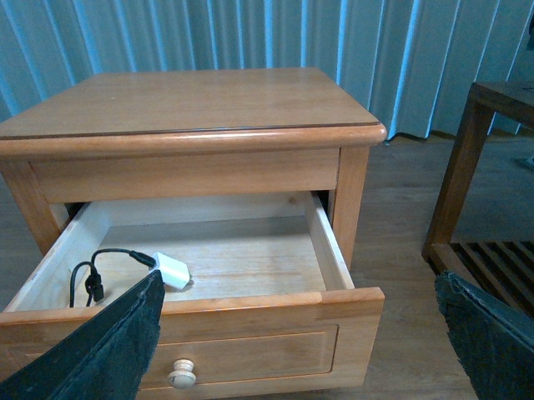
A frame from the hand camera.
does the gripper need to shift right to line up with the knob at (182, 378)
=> No
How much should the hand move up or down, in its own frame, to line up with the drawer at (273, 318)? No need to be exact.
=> Down 16 cm
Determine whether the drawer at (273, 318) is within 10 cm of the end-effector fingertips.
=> No
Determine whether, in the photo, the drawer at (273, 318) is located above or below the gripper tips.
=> Below
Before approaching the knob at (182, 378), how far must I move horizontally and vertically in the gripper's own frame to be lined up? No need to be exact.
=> Left 9 cm and down 22 cm
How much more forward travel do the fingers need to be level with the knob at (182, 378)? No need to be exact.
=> 10 cm
